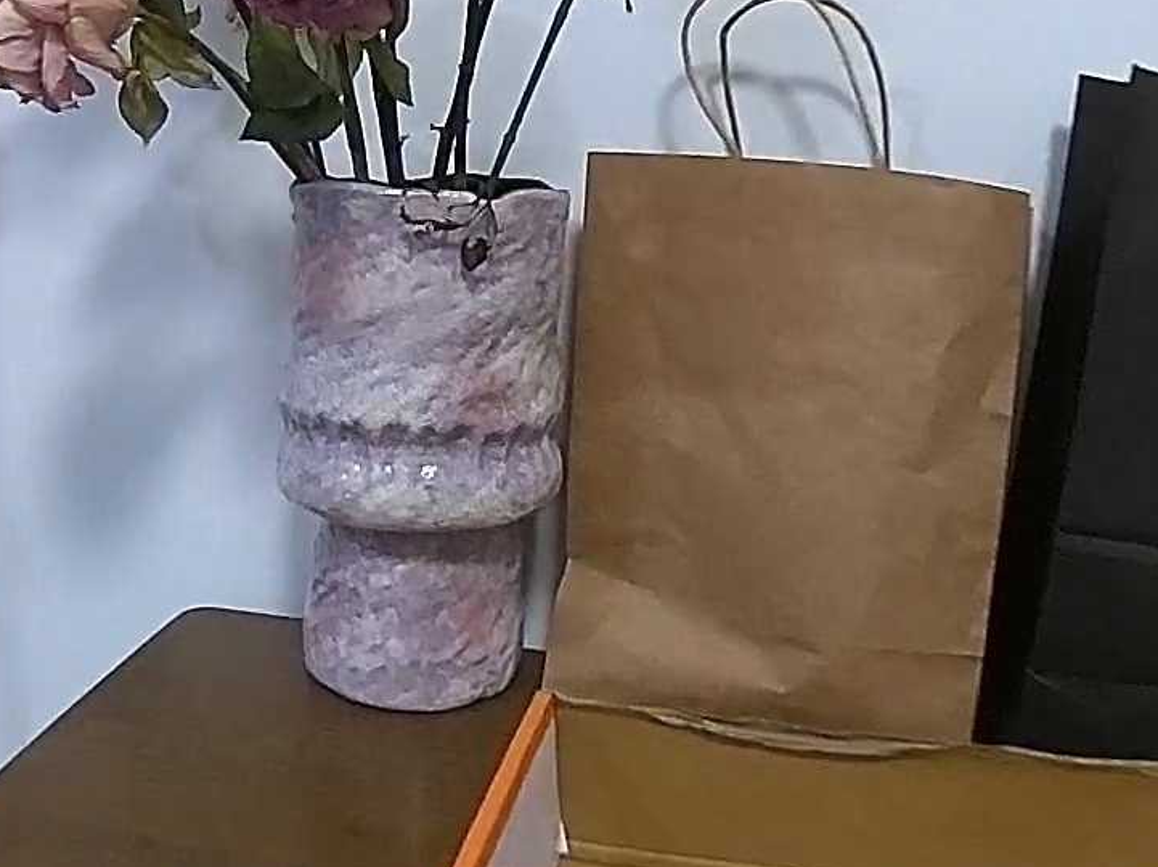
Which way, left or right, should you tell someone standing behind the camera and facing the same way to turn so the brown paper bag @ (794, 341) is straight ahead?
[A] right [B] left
A

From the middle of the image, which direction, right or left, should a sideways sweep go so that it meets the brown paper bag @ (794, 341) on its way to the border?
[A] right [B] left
A

